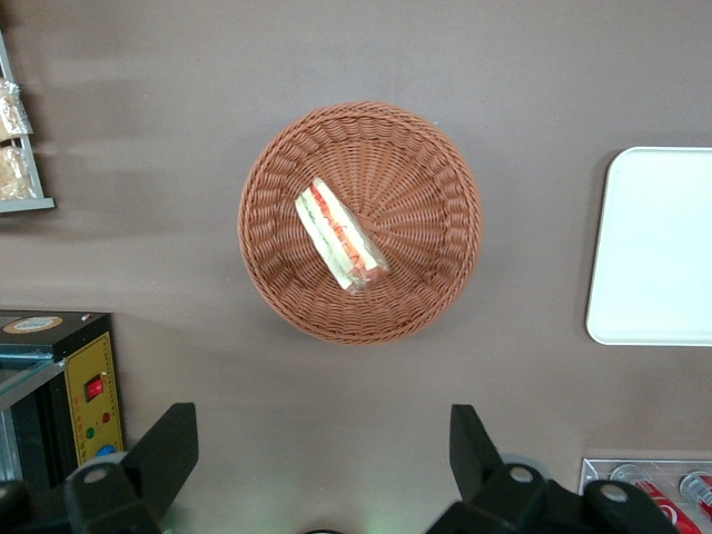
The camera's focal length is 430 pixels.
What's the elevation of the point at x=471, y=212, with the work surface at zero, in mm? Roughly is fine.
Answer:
58 mm
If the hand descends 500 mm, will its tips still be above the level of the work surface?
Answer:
no
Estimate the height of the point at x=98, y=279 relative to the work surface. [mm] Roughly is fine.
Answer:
0 mm
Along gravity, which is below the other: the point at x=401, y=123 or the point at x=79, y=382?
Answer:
the point at x=401, y=123
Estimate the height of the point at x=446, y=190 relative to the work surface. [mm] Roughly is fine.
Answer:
24 mm
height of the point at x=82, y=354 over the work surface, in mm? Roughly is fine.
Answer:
80 mm
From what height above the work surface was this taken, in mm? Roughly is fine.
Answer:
573 mm
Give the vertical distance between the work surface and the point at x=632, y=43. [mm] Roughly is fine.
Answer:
0 mm
